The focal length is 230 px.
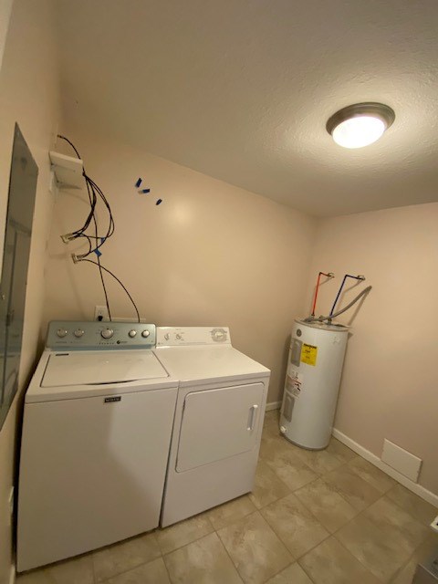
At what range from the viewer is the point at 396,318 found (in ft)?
6.55

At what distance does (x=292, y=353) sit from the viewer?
2.21 m

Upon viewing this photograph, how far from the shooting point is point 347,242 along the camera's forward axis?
94.3 inches

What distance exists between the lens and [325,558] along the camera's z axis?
1277 mm

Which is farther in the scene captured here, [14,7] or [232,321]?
[232,321]

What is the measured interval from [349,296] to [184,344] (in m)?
1.71

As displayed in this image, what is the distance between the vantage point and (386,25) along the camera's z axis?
71cm

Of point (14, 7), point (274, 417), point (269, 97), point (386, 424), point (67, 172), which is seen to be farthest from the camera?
point (274, 417)

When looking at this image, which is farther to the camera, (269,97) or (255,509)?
(255,509)

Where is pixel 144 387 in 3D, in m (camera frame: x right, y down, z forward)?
(-0.36, 0.47, 1.12)

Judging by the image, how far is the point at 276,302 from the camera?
8.36 ft

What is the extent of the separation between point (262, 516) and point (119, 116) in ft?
8.55

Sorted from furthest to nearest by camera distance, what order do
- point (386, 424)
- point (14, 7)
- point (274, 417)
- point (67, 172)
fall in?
point (274, 417) > point (386, 424) > point (67, 172) > point (14, 7)

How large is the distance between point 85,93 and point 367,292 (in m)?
2.56

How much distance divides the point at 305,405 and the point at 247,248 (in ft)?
5.08

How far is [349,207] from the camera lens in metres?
2.23

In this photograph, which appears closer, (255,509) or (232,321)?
(255,509)

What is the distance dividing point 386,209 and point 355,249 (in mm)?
423

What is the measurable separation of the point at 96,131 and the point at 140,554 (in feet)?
8.10

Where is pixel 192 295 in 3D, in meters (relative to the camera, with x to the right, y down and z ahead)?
(-0.24, 0.03, 2.03)

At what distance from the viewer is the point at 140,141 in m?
1.58

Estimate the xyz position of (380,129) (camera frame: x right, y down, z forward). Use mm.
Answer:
(739, -747, 1057)

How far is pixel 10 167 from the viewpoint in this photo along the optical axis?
1.75 feet
